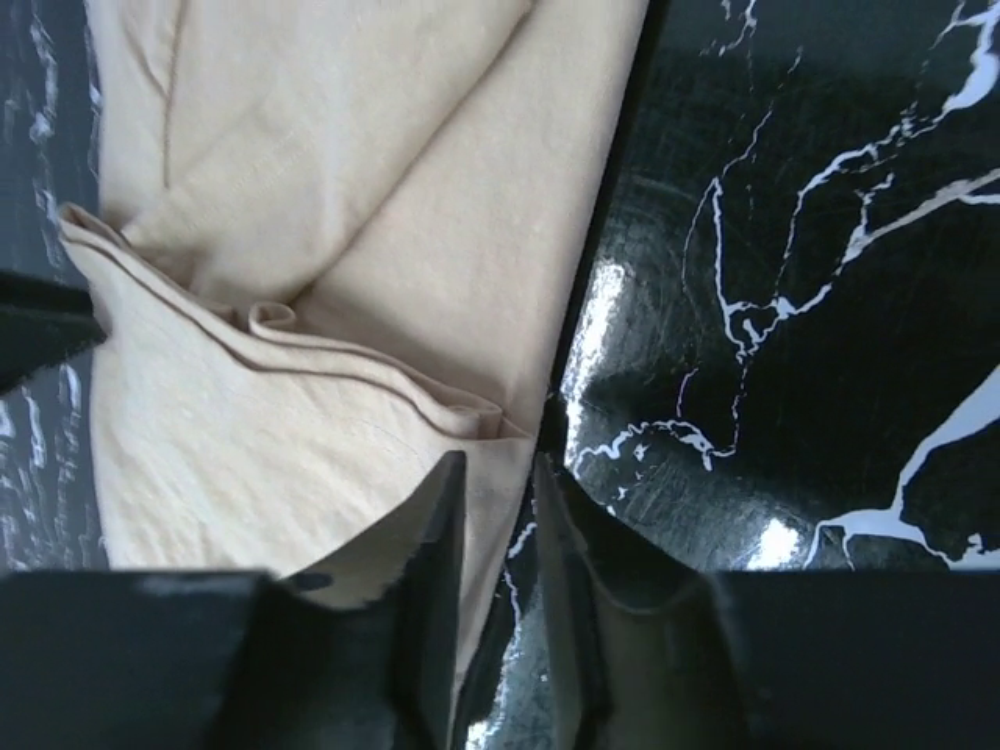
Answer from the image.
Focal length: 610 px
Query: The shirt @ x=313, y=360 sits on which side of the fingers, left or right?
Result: left
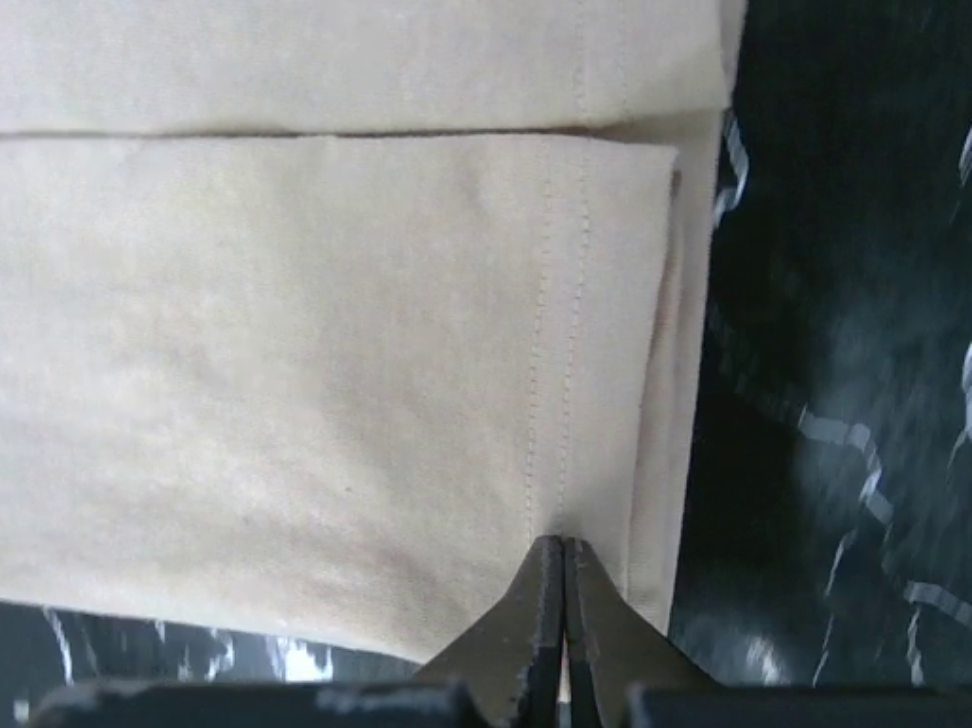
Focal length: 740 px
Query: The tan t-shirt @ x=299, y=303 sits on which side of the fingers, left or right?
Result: left
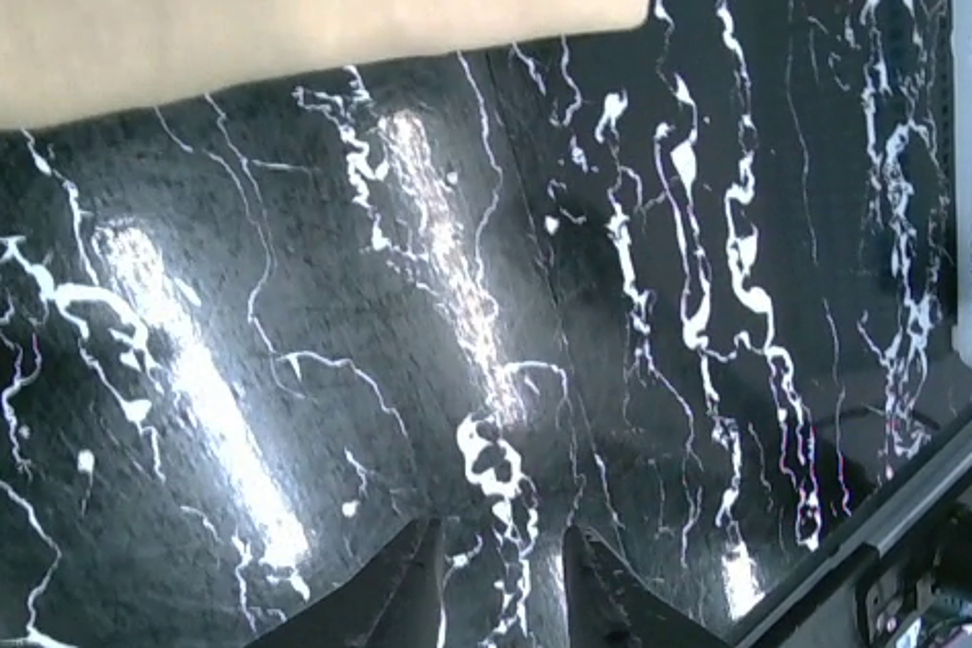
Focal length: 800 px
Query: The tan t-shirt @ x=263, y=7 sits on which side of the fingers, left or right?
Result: left
